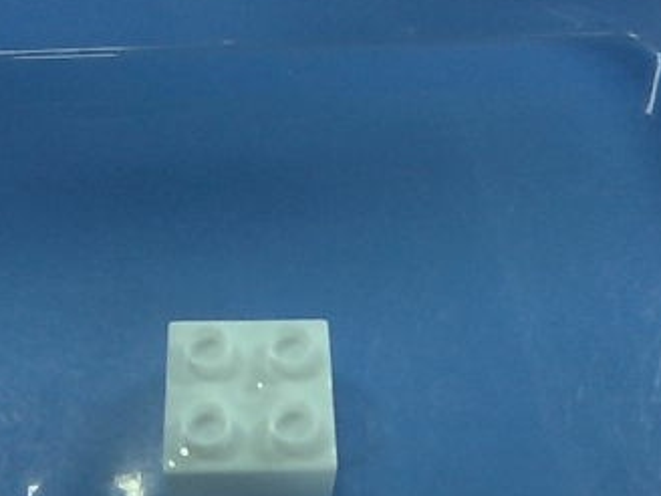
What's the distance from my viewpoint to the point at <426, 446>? 195mm.
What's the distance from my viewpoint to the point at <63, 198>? 225mm.
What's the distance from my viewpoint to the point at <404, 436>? 196mm.
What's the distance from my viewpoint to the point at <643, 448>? 198mm.
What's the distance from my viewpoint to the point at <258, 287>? 214mm.
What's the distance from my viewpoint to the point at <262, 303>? 212mm.
